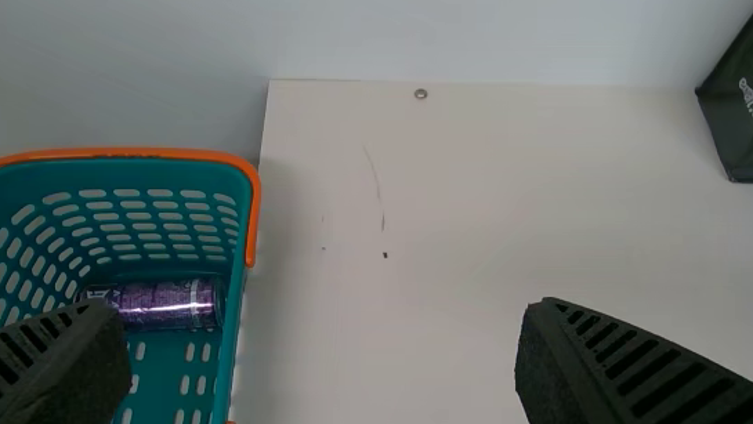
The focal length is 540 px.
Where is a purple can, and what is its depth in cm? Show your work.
Pixel: (187, 303)
Edge pixels: (152, 283), (153, 328)
Size in the image = sqrt((153 - 152)^2 + (328 - 283)^2) = 45 px
Actual size ≈ 4.9 cm
Depth = focal length * actual size / size in the image = 540 * 4.9 / 45 = 58.8 cm
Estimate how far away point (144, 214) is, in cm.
57.0
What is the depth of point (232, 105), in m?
0.637
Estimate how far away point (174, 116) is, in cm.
65.1
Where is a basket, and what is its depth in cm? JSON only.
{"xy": [33, 229], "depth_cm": 53.5}
